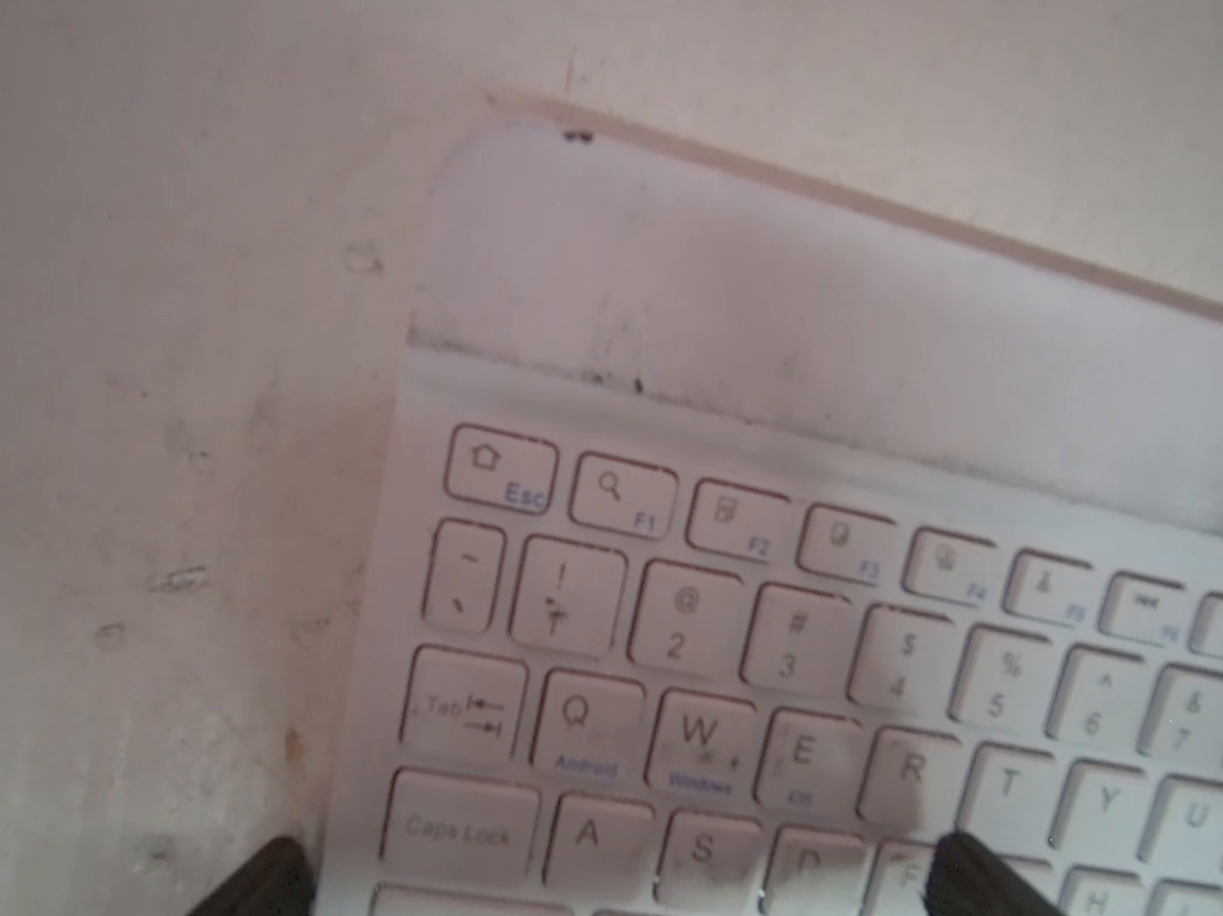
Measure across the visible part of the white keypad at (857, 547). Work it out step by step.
True size ~ 1.5 cm
Opposite edges: (803, 535), (899, 556)
Size in pixels = sqrt((899 - 803)**2 + (556 - 535)**2) = 98 px
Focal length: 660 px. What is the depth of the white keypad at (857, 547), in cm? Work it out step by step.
Distance from the camera = focal length * true size / size in pixels = 660 * 1.5 / 98 = 10.1 cm
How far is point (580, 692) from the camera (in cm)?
9.7
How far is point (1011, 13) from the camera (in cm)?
8.9
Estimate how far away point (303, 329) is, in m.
0.09
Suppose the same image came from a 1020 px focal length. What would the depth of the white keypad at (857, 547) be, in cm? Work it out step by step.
Distance from the camera = focal length * true size / size in pixels = 1020 * 1.5 / 98 = 15.6 cm
